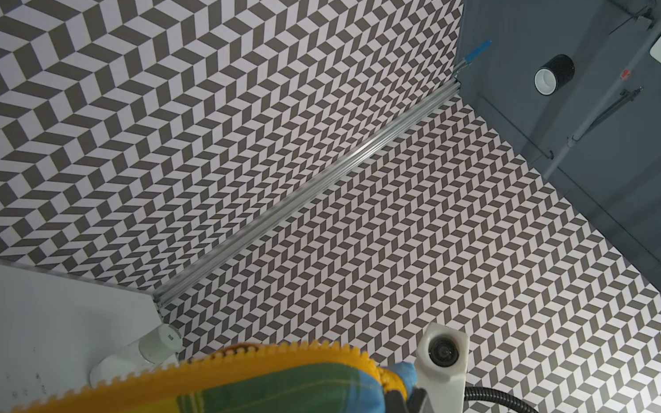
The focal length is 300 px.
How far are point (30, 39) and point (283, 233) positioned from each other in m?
0.496

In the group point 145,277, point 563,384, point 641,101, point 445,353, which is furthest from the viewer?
point 641,101

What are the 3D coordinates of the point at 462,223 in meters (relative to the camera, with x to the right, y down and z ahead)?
(0.319, 0.038, 0.675)

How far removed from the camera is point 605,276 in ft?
1.815

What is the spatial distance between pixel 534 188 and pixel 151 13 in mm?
759

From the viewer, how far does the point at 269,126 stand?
62.7 centimetres

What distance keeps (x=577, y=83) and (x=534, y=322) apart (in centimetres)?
231.4

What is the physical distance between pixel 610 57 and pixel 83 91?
2662 millimetres

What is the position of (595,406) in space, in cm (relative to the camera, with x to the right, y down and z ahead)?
(51.5, 36.4, 48.1)

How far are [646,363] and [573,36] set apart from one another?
2.329 metres

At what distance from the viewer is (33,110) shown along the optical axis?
1.415 feet

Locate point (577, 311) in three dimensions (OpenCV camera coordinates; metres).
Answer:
(0.520, 0.206, 0.546)

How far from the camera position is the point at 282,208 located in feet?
2.615

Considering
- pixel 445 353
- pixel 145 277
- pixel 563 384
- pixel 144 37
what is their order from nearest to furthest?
pixel 445 353 → pixel 144 37 → pixel 563 384 → pixel 145 277

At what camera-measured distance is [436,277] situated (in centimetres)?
64.4

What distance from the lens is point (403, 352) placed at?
0.606m

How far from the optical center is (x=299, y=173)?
774 millimetres

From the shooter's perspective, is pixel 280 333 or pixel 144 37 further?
pixel 280 333

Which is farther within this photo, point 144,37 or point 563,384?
point 563,384

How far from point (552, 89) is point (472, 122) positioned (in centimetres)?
111.7

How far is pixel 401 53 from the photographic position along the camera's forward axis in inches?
26.53

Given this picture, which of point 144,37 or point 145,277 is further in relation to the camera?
point 145,277

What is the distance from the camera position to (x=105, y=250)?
24.62 inches
